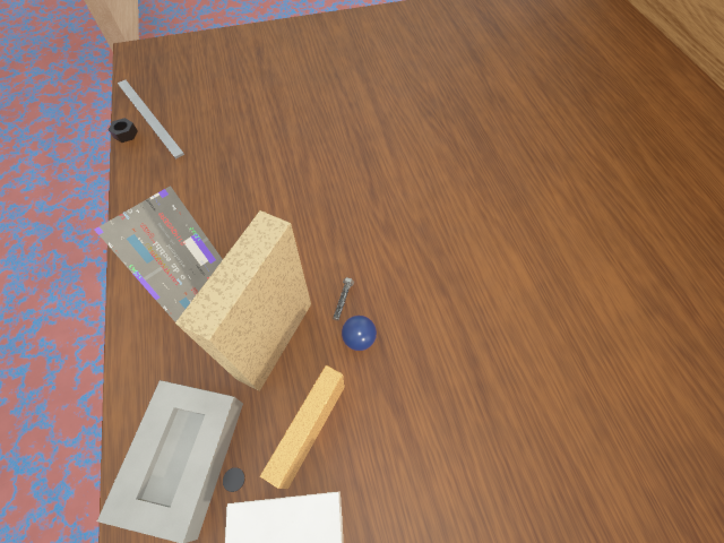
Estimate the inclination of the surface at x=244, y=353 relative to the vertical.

Roughly 0°.

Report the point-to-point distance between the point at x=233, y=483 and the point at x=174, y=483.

Roughly 5 cm.

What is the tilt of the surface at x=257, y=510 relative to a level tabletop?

Roughly 0°.

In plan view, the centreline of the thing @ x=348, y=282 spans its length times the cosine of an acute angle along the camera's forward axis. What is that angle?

Roughly 15°.

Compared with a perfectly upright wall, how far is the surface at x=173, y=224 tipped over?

Roughly 35°.

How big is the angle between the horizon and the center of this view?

Roughly 61°.

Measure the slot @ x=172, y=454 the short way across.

Roughly 3 cm.

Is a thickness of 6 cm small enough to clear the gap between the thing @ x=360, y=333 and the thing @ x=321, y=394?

No.

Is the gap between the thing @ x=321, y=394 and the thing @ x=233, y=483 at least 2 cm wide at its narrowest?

Yes.

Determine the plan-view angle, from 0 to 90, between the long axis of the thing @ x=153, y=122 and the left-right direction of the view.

Roughly 51°.

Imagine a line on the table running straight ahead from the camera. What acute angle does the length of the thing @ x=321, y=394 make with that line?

Roughly 28°.

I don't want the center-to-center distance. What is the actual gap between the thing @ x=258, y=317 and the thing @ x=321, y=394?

Roughly 6 cm.

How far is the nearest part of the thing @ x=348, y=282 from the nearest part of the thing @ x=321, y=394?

Roughly 7 cm.

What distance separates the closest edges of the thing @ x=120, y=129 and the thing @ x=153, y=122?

Roughly 2 cm.

